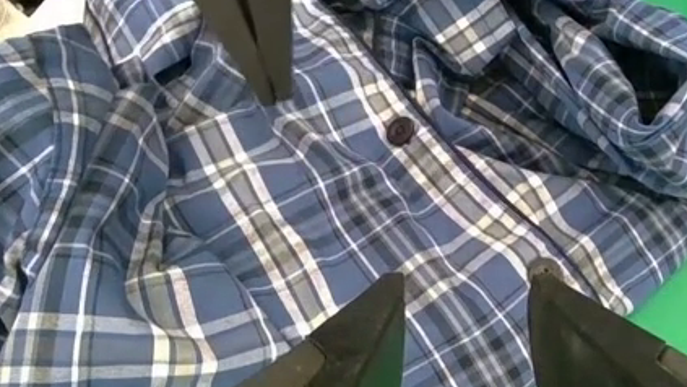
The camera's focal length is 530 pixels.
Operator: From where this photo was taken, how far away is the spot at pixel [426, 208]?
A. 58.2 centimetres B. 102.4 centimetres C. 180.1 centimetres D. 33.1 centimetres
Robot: D.
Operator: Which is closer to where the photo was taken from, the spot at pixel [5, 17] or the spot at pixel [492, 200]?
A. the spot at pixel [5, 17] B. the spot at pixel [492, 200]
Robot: B.
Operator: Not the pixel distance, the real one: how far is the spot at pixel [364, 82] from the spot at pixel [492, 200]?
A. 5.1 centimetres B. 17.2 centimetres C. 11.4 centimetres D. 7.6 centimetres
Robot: C.
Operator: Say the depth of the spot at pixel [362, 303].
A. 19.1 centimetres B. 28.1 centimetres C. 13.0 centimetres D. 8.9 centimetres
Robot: D.
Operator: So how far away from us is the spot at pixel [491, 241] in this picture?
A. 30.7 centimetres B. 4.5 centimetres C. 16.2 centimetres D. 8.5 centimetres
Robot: A.
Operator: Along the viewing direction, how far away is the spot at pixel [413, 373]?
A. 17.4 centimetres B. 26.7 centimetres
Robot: B.
